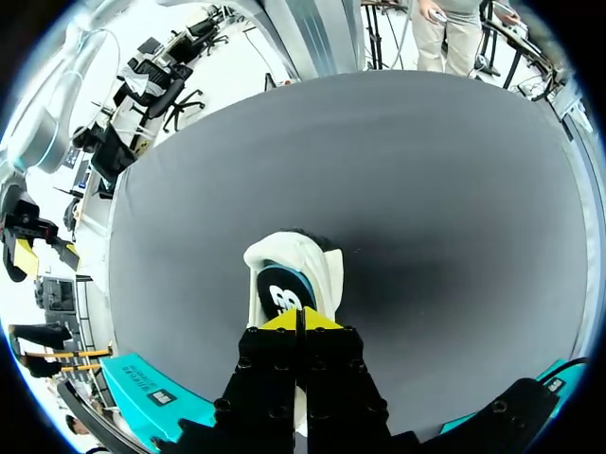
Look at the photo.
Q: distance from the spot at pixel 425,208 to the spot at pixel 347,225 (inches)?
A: 4.3 in
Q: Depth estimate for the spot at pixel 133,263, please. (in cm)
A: 40.3 cm
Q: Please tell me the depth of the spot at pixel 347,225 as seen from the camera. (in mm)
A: 255 mm
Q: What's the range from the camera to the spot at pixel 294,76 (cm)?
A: 63.7 cm
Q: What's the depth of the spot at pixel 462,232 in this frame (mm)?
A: 204 mm
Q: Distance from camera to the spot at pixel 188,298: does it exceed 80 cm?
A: no
